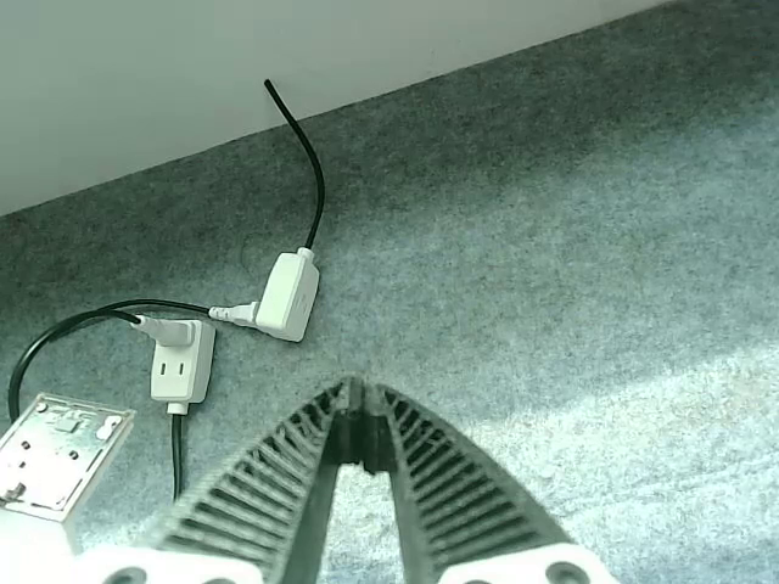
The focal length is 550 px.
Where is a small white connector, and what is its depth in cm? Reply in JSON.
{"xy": [185, 341], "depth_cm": 33.2}
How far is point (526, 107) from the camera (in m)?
0.382
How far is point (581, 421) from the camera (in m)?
0.300
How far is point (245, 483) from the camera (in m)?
0.094
